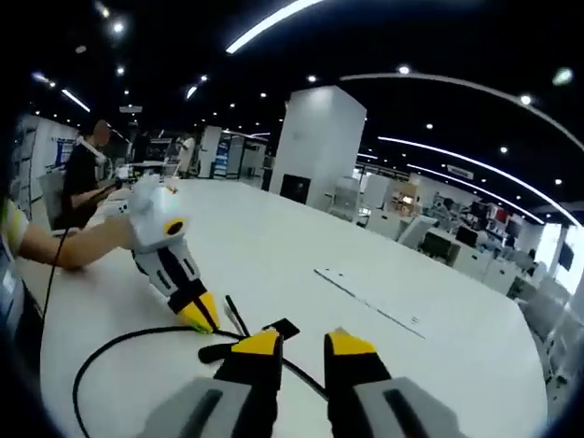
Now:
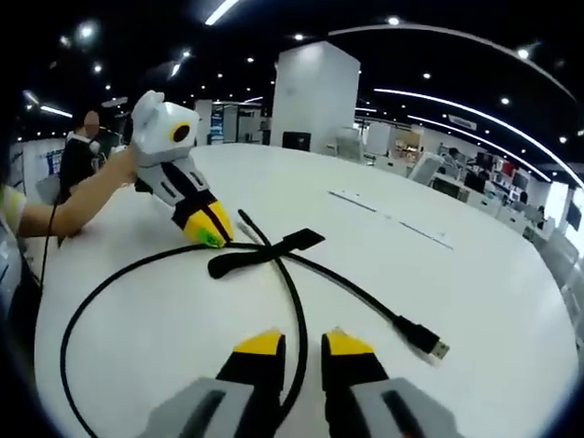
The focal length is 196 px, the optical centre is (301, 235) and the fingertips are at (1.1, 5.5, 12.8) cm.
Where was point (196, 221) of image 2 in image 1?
[187, 314]
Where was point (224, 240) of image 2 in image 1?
[211, 329]
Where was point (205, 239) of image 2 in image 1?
[195, 326]
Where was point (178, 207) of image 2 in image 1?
[172, 298]
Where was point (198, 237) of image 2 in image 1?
[189, 323]
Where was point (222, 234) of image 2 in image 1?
[210, 324]
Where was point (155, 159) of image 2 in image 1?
[151, 248]
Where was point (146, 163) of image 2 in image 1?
[142, 250]
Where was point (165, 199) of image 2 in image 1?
[161, 289]
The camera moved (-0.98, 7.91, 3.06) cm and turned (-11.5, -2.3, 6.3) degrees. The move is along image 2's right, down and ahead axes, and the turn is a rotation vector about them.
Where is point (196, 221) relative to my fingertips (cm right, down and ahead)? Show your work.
Same point in image 1: (187, 314)
Lens distortion: too large to triangulate
Depth by eye ≈ 18.1 cm
Right of the camera ≈ -10.8 cm
Down from the camera ≈ -1.4 cm
Offset = (right, down, depth) - fingertips = (-10.8, -1.4, 18.1) - (1.1, 5.5, 12.8) = (-11.9, -6.9, 5.3) cm
If I closed now, would that point be between the fingertips? no
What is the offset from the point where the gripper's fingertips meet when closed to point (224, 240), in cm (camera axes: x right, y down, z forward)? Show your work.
Same point in image 1: (211, 329)
Lens distortion: too large to triangulate
Depth by eye ≈ 20.3 cm
Right of the camera ≈ -8.4 cm
Down from the camera ≈ 0.5 cm
Offset = (right, down, depth) - fingertips = (-8.4, 0.5, 20.3) - (1.1, 5.5, 12.8) = (-9.5, -5.0, 7.5) cm
If I closed now, would that point be between the fingertips? no
